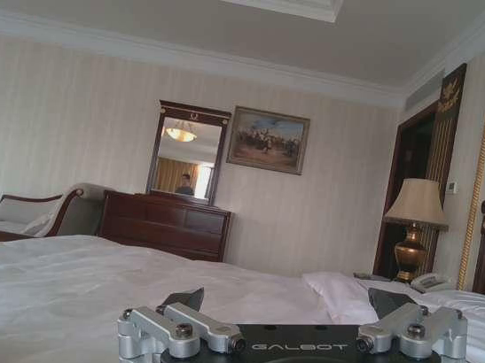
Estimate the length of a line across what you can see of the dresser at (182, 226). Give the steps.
Real size ≈ 115.2 cm
Edges: (103, 209), (227, 237)
Size in pixels = √((227 − 103)² + (237 − 209)²) = 127 px
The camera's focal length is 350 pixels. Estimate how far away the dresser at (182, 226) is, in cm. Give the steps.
Distance from the camera = focal length × real size / size in pixels = 350 × 115.2 / 127 = 317.5 cm
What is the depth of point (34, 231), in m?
2.915
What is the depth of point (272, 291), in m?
1.146
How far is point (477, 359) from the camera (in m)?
0.650
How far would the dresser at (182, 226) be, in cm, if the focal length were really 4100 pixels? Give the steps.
Distance from the camera = focal length × real size / size in pixels = 4100 × 115.2 / 127 = 3719.1 cm
